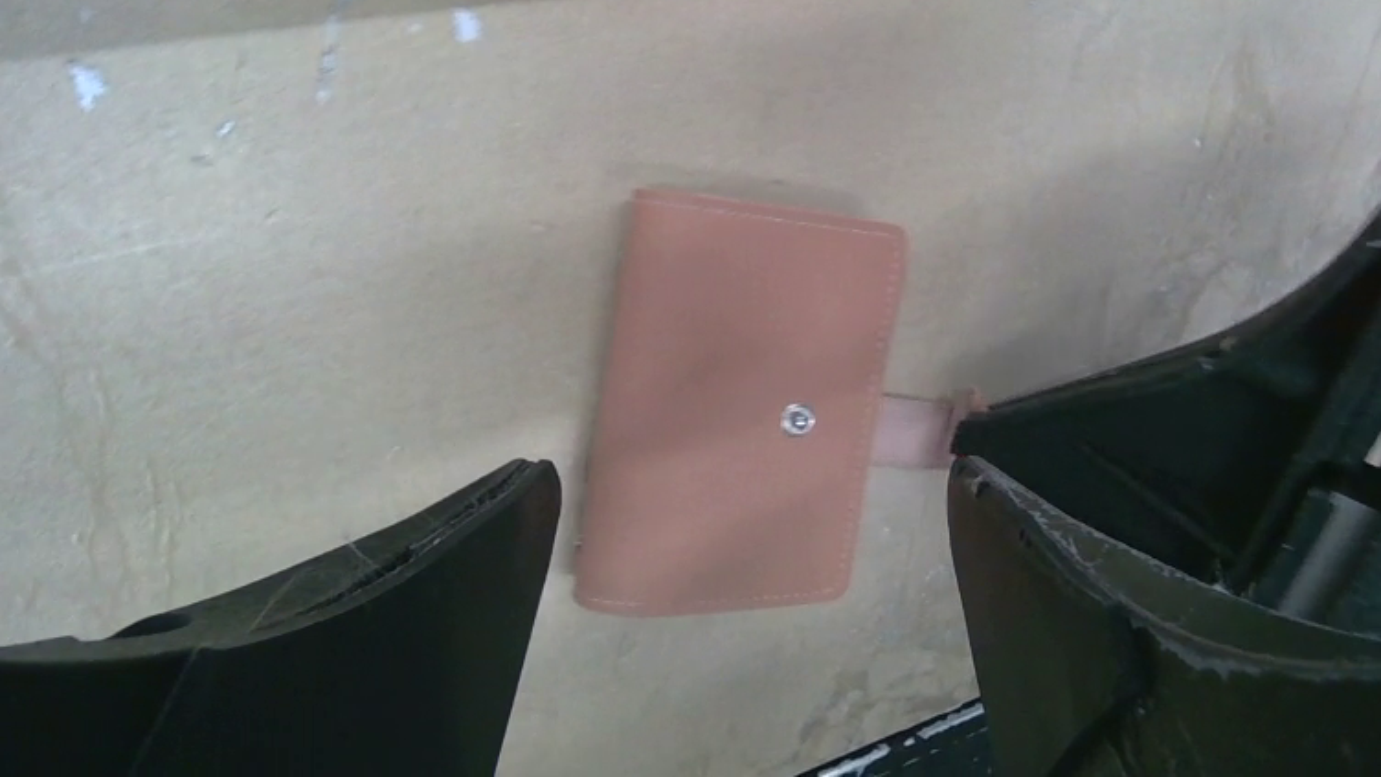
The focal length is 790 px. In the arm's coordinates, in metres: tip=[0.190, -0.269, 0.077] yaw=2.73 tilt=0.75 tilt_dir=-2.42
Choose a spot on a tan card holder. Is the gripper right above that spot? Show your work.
Tan card holder: at (759, 285)
Spot straight below the gripper: (674, 406)
Offset right in the picture ~ 0.022 m
Offset up in the picture ~ 0.030 m
Picture right, in the arm's axes = (cos(yaw), sin(yaw)) = (cos(2.73), sin(2.73)) = (-0.916, 0.400)
Picture up, in the arm's axes = (-sin(yaw), cos(yaw)) = (-0.400, -0.916)
Move = offset right * picture right + offset up * picture up = 0.022 * (-0.916, 0.400) + 0.030 * (-0.400, -0.916) = (-0.032, -0.019) m
Goal = tip + move = (0.190, -0.269) + (-0.032, -0.019) = (0.158, -0.288) m
Distance to move = sqrt((-0.032)**2 + (-0.019)**2) = 0.037 m
Lined up (within 0.02 m)? 0.037 >= 0.02, so no
